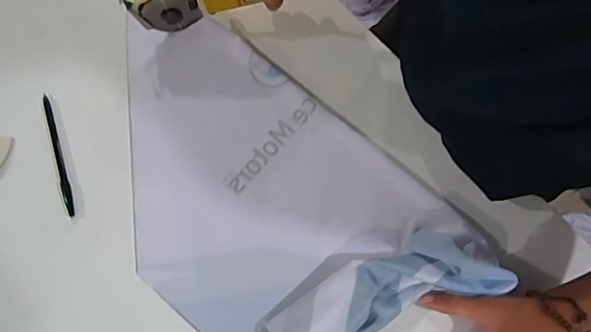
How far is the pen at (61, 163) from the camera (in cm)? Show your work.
Edge pixels: (45, 94), (72, 218)
Actual size across the line of sight: about 14.1 cm
Size in the image = sqrt((72 - 45)^2 + (218 - 94)^2) = 127 px
Focal length: about 490 px
Distance from the camera = focal length * actual size / size in the image = 490 * 14.1 / 127 = 54.4 cm
